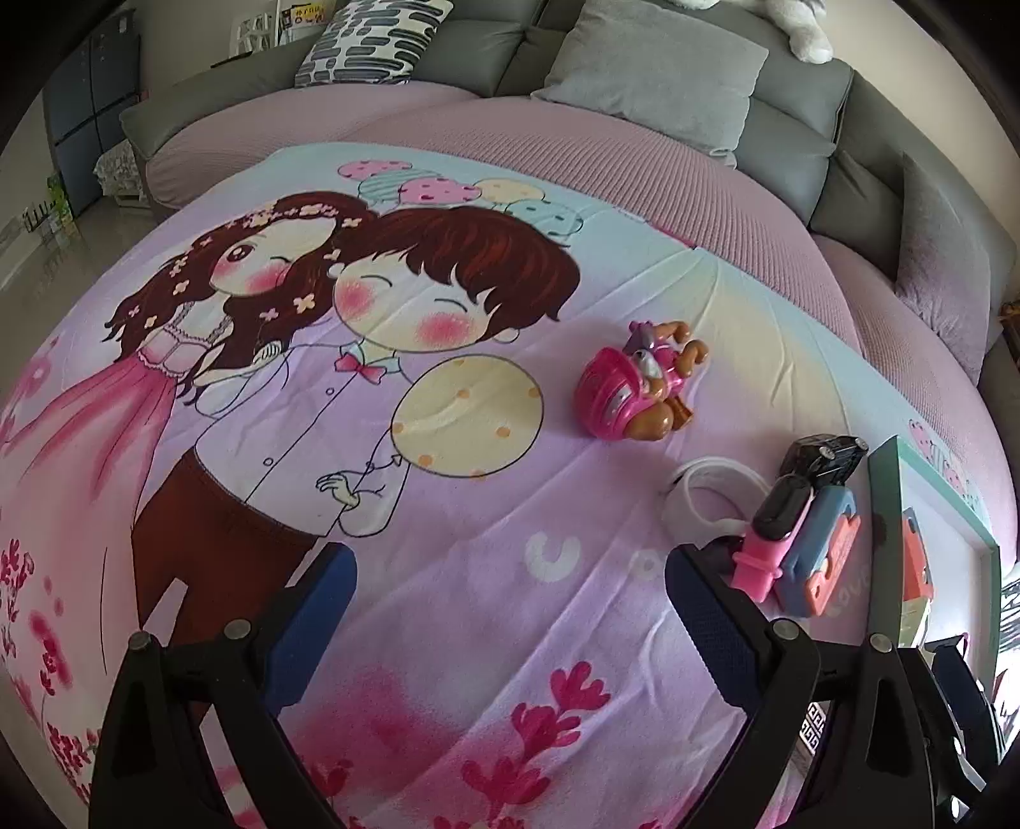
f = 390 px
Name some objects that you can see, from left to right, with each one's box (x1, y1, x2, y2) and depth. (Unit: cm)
- pink toy figure: [337, 160, 412, 182], 26.6 cm
- pink toy figure: [399, 177, 481, 206], 25.5 cm
- pink toy figure: [574, 321, 708, 441], 14.5 cm
- white tape roll: [663, 457, 771, 547], 15.8 cm
- black plastic object: [752, 474, 813, 541], 11.9 cm
- black plastic object: [780, 434, 869, 490], 14.8 cm

